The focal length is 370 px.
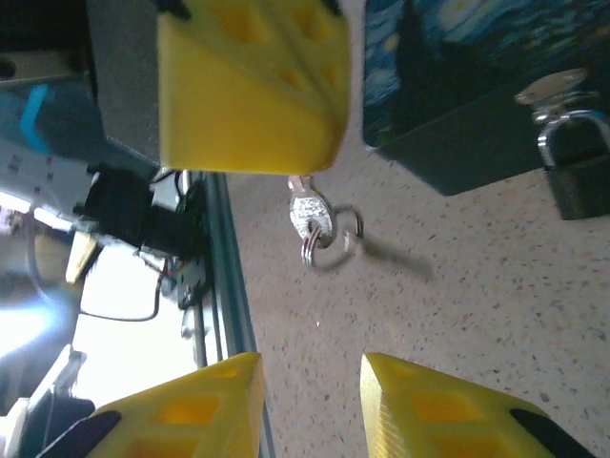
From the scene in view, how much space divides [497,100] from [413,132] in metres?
0.038

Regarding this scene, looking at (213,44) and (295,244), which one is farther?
(295,244)

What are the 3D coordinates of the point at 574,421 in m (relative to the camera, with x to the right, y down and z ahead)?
(0.114, 0.080, 0.157)

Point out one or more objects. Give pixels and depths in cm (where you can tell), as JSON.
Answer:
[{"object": "key", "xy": [307, 212]}, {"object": "padlock", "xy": [579, 172], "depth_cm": 16.1}, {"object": "box", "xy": [448, 86], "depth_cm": 16.9}]

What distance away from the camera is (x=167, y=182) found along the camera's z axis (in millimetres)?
703

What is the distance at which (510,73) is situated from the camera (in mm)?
148

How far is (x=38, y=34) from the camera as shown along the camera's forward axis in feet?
0.338

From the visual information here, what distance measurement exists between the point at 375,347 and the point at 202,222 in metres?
0.335

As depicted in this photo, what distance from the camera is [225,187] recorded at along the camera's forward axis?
501 millimetres

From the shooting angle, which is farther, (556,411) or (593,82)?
(556,411)

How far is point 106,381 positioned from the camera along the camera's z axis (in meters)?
0.619

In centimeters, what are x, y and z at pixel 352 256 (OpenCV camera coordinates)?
(3.5, 1.8, 28.6)

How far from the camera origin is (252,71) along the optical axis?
71 millimetres

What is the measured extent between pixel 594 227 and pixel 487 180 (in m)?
0.059

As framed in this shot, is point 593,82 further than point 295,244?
No

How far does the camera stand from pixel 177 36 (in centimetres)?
6.7

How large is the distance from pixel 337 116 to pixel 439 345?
17.4 cm

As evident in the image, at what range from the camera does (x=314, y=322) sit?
0.967ft
